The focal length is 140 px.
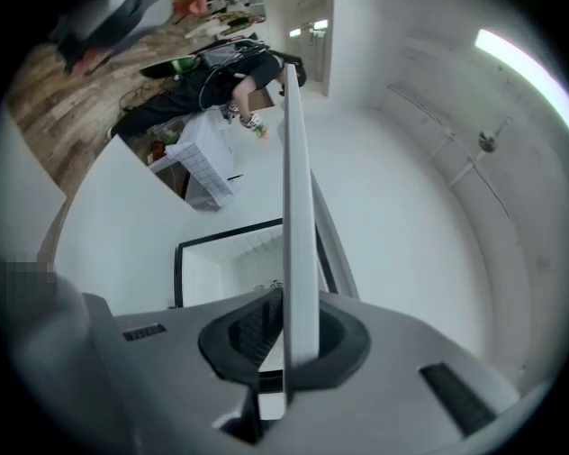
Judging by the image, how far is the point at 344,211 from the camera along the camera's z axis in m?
0.995

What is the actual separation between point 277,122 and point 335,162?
114.2 cm

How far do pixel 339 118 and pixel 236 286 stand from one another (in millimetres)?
2180

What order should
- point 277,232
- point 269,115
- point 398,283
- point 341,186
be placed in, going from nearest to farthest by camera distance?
point 277,232, point 398,283, point 341,186, point 269,115

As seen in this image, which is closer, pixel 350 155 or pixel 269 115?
pixel 350 155

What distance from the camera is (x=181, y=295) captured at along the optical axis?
1.096 feet

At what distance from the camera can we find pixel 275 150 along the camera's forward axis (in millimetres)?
1464

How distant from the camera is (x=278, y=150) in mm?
1464

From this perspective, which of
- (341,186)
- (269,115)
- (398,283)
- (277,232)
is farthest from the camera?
(269,115)

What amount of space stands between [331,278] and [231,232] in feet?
1.036

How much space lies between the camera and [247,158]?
1479mm

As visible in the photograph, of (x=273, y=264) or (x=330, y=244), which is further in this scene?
(x=330, y=244)

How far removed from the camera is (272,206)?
119.8 centimetres

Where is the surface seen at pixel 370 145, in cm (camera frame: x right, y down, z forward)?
(96.1, -91.3, 122.7)

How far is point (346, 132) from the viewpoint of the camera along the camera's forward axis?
1.336 metres

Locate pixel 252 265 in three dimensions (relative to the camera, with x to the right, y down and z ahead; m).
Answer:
(-0.139, 0.165, 0.577)

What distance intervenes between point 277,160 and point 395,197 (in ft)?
4.019

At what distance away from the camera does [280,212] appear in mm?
1167

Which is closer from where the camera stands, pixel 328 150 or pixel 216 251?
pixel 216 251

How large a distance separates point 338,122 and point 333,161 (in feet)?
2.606

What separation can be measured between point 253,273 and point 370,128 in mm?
2084

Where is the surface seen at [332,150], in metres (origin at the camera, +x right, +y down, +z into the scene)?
(0.498, -0.800, 1.247)

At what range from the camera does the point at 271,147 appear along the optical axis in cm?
149.7
